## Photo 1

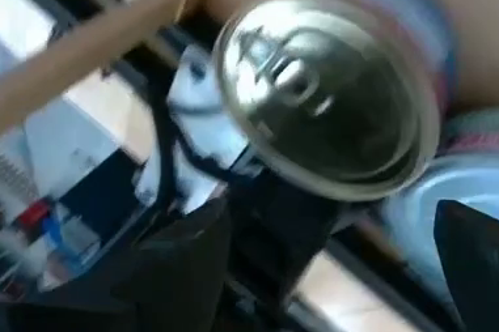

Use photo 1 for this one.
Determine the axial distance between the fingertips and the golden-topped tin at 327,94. 40mm
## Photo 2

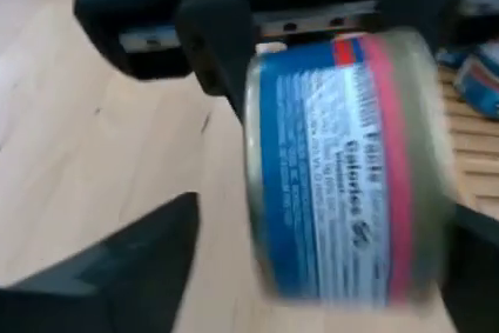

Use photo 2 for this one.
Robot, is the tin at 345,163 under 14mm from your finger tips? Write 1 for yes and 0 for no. 0
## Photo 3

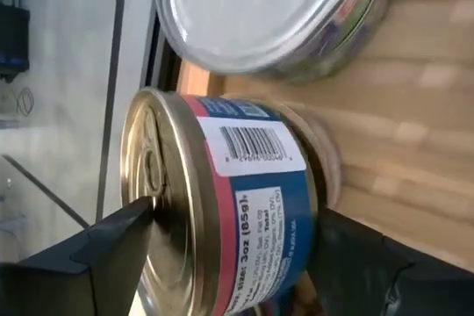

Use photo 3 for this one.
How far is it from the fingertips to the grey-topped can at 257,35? 65mm
